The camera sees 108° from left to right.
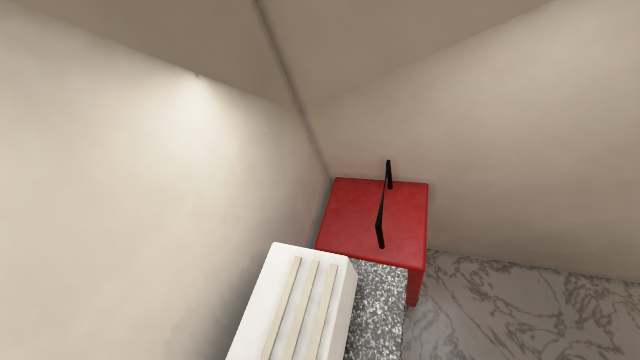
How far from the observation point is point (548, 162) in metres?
0.97

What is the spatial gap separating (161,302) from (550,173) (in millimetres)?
1477

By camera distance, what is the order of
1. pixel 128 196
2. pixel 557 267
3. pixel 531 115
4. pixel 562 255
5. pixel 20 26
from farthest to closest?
pixel 557 267, pixel 562 255, pixel 531 115, pixel 128 196, pixel 20 26

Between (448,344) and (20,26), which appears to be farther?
(448,344)

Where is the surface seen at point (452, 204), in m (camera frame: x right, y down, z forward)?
(0.783, 0.145, 1.389)

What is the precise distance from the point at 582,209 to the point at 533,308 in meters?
0.87

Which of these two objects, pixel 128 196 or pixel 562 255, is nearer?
pixel 128 196

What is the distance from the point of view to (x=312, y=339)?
1.636 ft

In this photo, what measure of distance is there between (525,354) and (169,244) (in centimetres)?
209.7

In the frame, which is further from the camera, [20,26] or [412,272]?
[412,272]

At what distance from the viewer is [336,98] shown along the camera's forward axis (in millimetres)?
1006

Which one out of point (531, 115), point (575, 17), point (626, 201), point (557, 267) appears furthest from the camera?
point (557, 267)

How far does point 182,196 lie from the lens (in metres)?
0.58

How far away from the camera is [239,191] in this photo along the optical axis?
2.534ft

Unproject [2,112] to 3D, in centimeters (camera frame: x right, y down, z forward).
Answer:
(-43.8, -9.3, 32.5)

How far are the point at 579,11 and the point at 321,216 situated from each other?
1274 millimetres

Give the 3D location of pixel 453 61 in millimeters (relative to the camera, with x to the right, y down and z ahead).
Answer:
(433, -384, 762)

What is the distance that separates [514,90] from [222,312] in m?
1.19

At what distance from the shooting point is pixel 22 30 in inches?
13.21

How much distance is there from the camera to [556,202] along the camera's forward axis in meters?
1.14

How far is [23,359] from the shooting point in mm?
358

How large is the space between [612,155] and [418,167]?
2.198 feet

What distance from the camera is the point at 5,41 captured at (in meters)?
0.32
